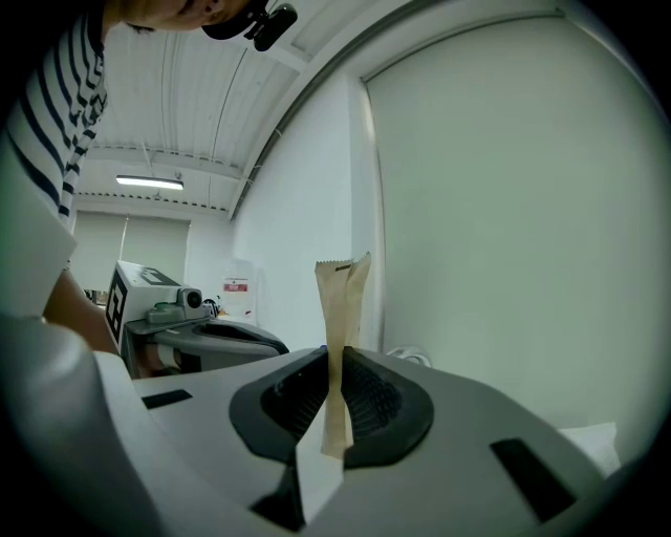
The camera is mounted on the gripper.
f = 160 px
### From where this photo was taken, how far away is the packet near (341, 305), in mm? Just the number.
106

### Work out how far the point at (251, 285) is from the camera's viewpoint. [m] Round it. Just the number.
1.16

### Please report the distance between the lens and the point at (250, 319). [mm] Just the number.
1163

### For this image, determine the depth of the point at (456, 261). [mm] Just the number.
399

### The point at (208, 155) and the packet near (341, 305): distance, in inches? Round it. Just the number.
112

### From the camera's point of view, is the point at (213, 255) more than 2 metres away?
Yes.

